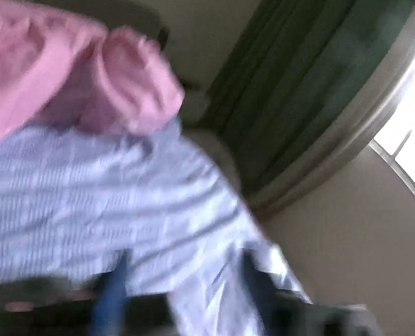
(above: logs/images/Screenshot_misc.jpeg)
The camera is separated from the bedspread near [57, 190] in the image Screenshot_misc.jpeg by 24 centimetres.
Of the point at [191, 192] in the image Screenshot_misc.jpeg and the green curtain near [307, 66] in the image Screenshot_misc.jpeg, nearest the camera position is the point at [191, 192] in the image Screenshot_misc.jpeg.
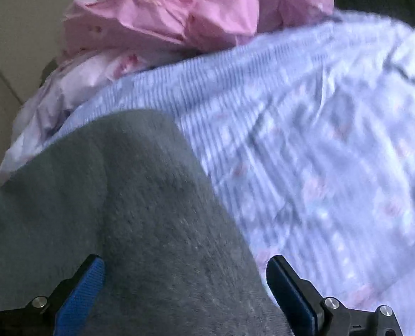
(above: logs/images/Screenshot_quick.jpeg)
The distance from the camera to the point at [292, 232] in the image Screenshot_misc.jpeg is 114 centimetres.
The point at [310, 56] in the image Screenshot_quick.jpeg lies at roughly 28 centimetres from the camera.
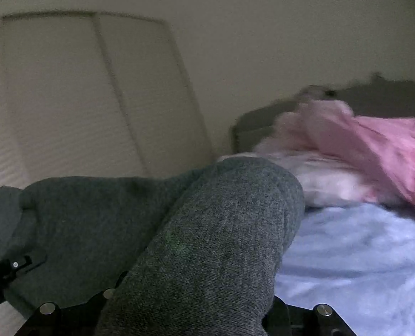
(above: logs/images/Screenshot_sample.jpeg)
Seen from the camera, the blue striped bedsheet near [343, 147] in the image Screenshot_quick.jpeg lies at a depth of 17 centimetres.
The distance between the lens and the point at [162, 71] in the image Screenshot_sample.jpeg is 199 centimetres.
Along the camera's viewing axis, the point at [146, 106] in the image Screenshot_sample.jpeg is 178 centimetres out.
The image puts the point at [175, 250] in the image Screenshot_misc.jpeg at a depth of 30 centimetres.
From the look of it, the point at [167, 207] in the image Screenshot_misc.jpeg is 35 centimetres from the camera.
